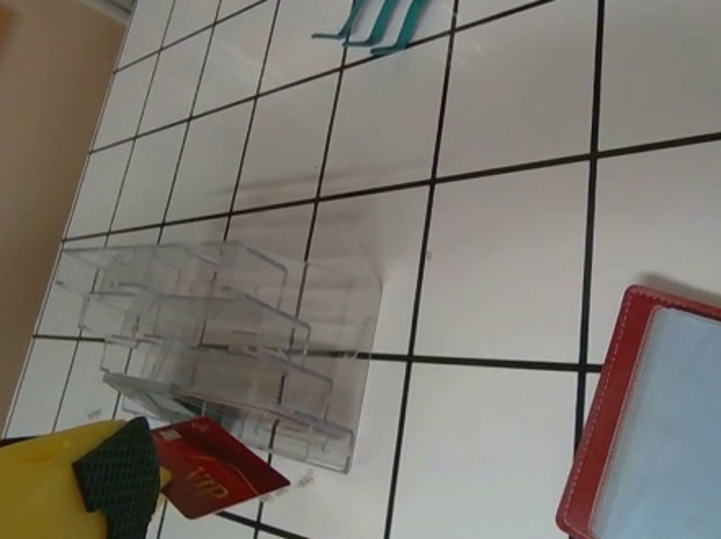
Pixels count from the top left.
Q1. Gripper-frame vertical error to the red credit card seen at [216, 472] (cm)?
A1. 17.5 cm down

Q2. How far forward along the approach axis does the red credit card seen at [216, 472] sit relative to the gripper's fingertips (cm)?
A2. around 15.1 cm

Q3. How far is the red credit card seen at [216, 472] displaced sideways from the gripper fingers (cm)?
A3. 11.4 cm left

